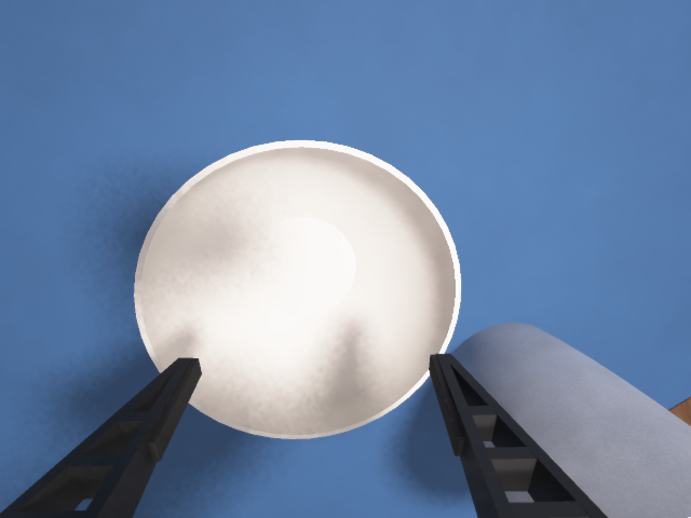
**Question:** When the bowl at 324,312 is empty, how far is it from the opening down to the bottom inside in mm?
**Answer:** 49

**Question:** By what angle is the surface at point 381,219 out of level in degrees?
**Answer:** 45

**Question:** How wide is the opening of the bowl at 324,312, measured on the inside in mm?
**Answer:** 126

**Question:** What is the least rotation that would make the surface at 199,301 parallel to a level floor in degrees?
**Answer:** 47

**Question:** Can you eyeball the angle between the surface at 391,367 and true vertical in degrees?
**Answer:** 25

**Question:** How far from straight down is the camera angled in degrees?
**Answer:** 19

